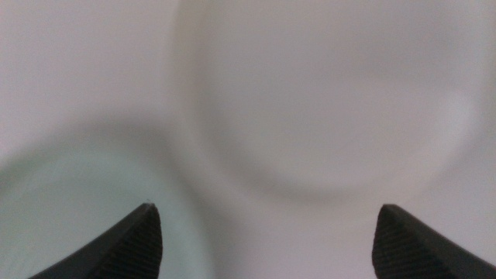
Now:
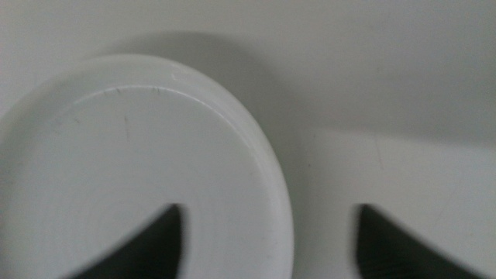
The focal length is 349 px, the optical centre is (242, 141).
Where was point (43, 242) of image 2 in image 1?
out of view
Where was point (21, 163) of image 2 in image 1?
out of view
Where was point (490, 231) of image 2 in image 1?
out of view
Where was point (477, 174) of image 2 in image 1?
hidden
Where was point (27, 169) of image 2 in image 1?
out of view
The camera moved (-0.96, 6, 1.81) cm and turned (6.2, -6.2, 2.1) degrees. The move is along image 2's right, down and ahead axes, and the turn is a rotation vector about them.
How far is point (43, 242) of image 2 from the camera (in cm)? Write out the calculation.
In image 1: out of view, so can't triangulate
Depth ≈ 19.9 cm
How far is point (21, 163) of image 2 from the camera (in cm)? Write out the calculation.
In image 1: out of view, so can't triangulate
Depth ≈ 21.0 cm
